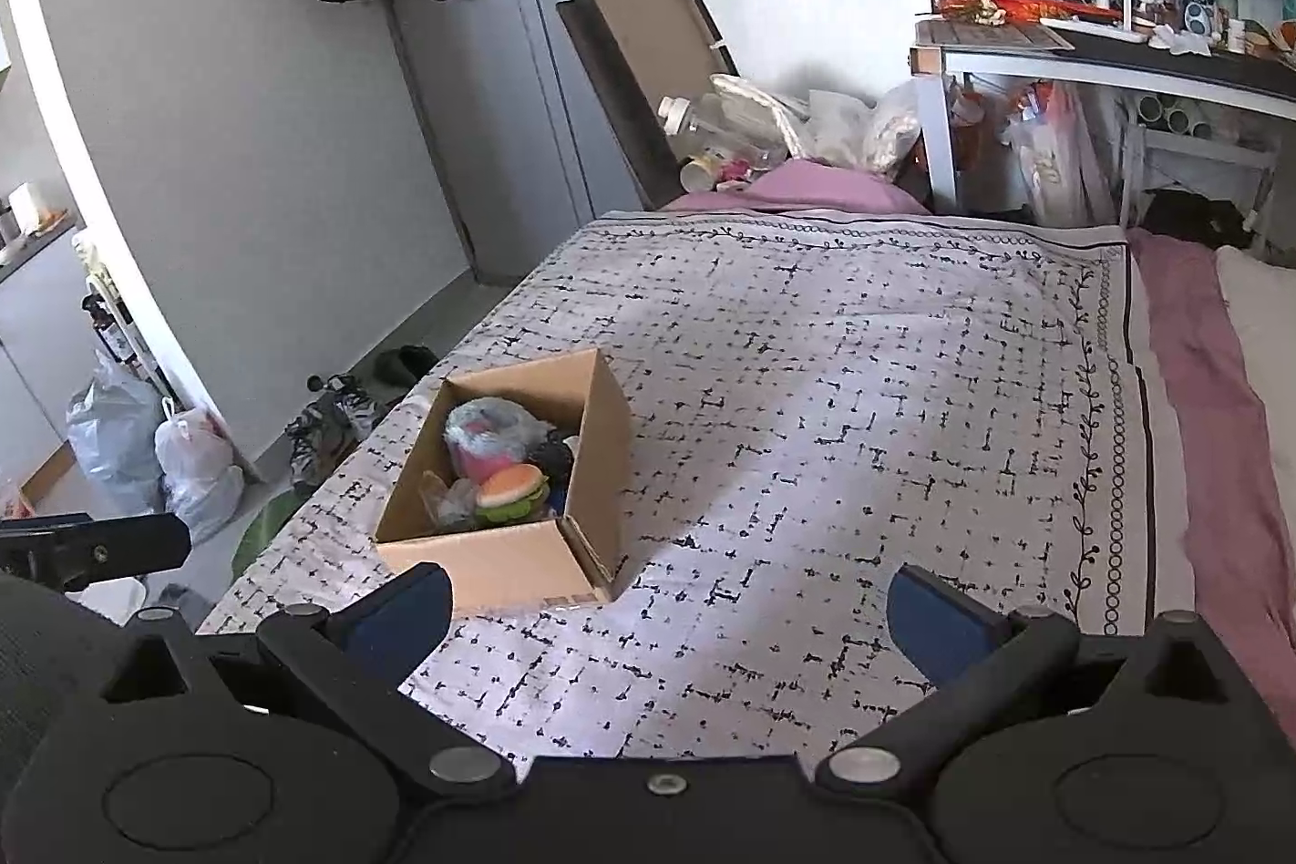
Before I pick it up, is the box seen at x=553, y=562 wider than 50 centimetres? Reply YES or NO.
NO.

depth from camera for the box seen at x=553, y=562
44.7 centimetres.

